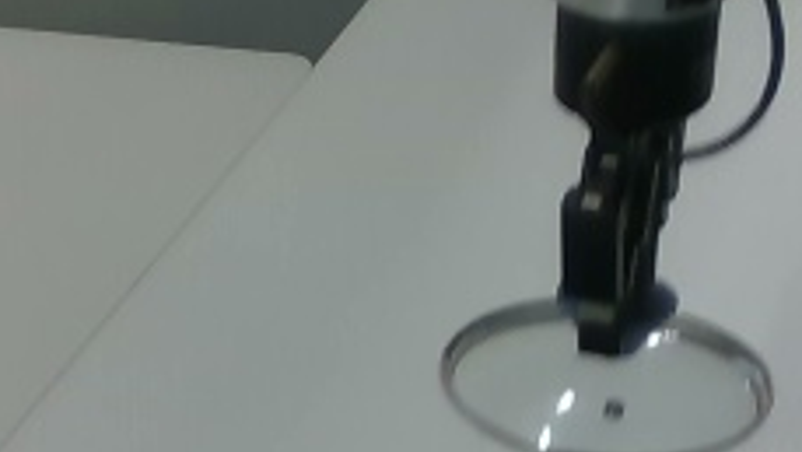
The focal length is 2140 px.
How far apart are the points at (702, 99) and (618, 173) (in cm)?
5.1
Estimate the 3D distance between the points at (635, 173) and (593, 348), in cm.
9.3
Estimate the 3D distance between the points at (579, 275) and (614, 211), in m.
0.05
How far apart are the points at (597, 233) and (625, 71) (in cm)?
7.3
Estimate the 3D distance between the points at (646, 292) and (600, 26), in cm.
17.0
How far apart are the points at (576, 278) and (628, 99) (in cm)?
8.8
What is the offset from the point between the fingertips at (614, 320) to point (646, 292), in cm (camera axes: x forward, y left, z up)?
1.6, -1.9, 1.6
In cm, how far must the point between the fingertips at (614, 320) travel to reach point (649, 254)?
3.9
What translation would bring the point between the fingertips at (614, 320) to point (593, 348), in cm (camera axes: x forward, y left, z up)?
-3.3, 1.6, -1.7
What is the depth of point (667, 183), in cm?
104.5
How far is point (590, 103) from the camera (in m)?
0.98
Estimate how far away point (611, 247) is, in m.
0.98
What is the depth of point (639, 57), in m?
0.96
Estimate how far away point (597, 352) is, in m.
1.05
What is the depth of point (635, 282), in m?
1.10
